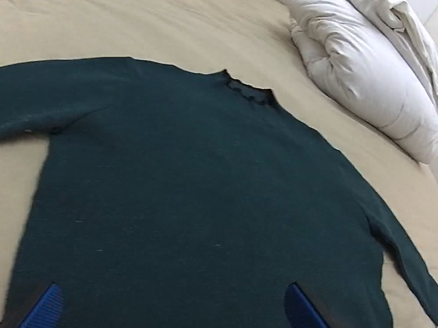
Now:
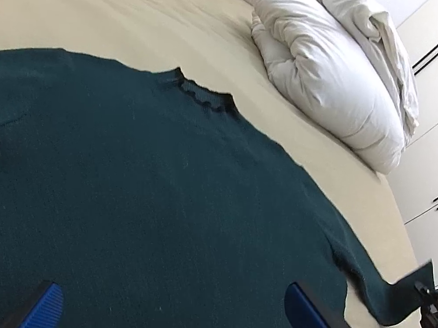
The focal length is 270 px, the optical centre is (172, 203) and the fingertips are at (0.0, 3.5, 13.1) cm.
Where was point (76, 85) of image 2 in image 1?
[146, 84]
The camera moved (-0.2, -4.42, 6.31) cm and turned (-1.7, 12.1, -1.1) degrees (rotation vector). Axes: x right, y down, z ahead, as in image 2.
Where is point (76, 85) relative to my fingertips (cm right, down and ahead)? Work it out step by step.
In image 1: (146, 84)
Lens distortion: too large to triangulate
Estimated depth ≈ 22.4 cm
Right of the camera ≈ -9.0 cm
Down from the camera ≈ -11.1 cm
From the fingertips = (right, down, depth) - fingertips = (-9.0, -11.1, 22.4) - (0.0, 3.5, 13.1) = (-9.0, -14.6, 9.3) cm
Between the fingers? no
